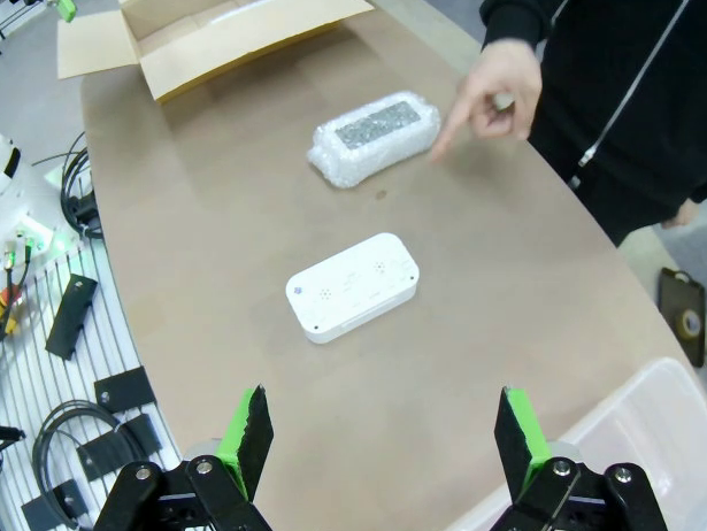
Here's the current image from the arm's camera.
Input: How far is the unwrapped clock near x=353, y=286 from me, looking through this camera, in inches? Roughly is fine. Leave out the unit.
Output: 17
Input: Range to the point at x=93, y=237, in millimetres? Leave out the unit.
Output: 670
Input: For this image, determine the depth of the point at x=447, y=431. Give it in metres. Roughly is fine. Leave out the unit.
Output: 0.41
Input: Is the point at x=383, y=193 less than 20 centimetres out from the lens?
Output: Nope
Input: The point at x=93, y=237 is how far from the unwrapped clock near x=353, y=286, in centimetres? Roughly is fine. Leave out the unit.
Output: 54
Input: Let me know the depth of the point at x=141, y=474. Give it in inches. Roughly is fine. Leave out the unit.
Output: 4
